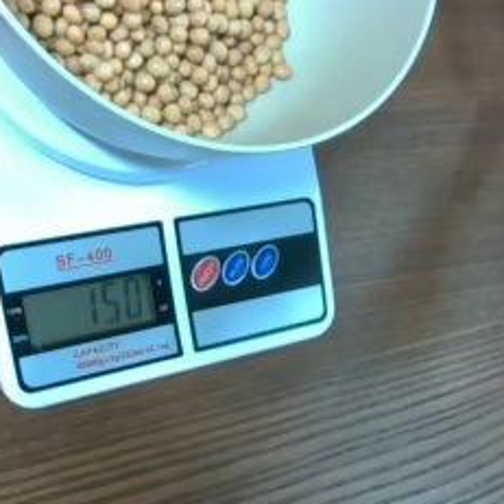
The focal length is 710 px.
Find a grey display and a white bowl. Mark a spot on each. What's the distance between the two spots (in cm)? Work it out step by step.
Grey display: pixel (99, 308), depth: about 27.6 cm
White bowl: pixel (361, 5), depth: about 26.0 cm
Gap across the image: about 14.9 cm
Depth gap = 27.6 - 26.0 = 1.6 cm
Distance = sqrt(gap across the image^2 + depth gap^2) = sqrt(14.9^2 + 1.6^2) = 15.0 cm
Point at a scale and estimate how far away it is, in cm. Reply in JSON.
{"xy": [151, 258], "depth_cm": 28.2}
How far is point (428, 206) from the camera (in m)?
0.366
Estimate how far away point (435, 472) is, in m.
0.365
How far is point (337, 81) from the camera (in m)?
0.252
